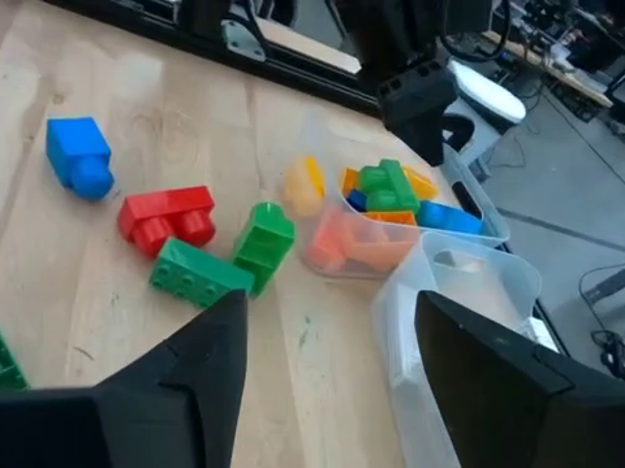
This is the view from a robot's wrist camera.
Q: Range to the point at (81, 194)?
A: Somewhere near 28.7 centimeters.
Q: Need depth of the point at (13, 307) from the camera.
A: Depth: 23.1 centimeters.
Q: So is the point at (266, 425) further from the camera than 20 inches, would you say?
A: no
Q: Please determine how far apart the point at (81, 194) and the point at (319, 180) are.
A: approx 18.3 centimeters
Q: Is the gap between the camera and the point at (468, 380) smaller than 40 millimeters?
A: no
